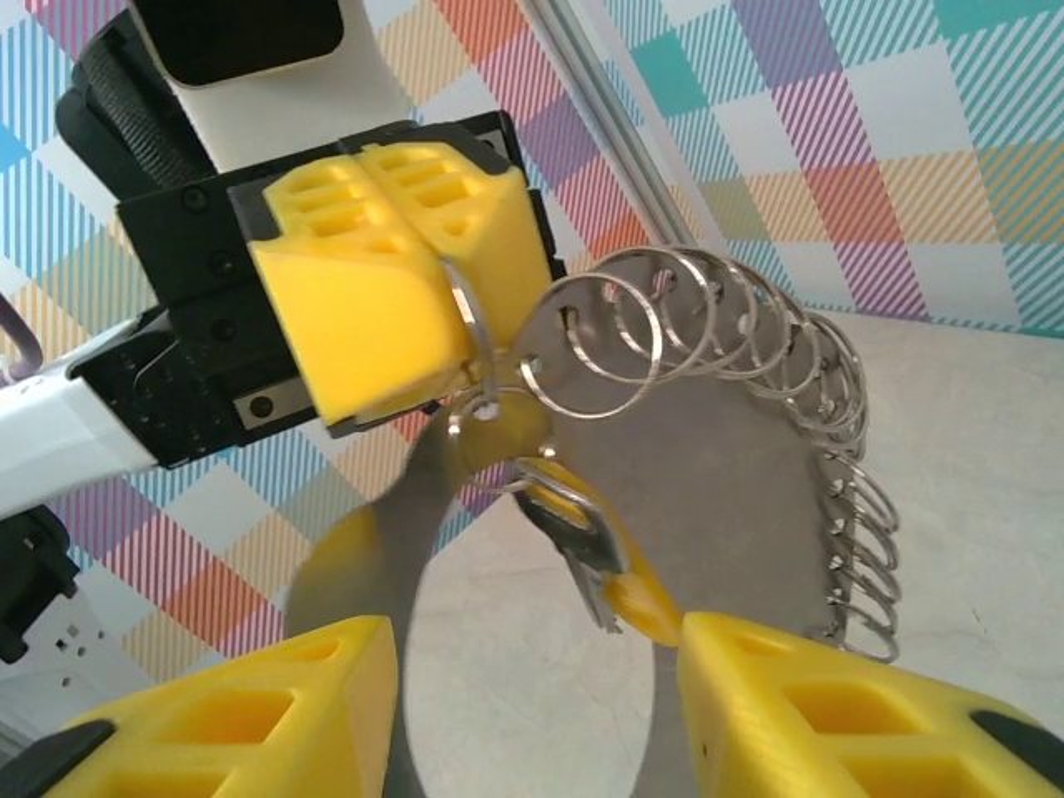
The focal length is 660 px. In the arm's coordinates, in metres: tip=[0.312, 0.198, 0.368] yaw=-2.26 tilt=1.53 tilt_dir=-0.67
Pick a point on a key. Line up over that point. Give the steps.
Key: pixel (586, 536)
Where the gripper would land: below the image
Gap right in the image ≈ 0.009 m
Gap up in the image ≈ 0.020 m
Image right, in the arm's axes = (cos(yaw), sin(yaw)) = (cos(-2.26), sin(-2.26)) = (-0.636, -0.772)
Image up, in the arm's axes = (-sin(yaw), cos(yaw)) = (0.772, -0.636)
Move = gap right * image right + gap up * image up = 0.009 * (-0.636, -0.772) + 0.020 * (0.772, -0.636) = (0.010, -0.020) m
Target = tip + move = (0.312, 0.198) + (0.010, -0.020) = (0.322, 0.178) m
Distance to move = sqrt(0.010^2 + (-0.020)^2) = 0.022 m
Lined up to begin with (within 0.02 m)? 0.022 >= 0.02, so no
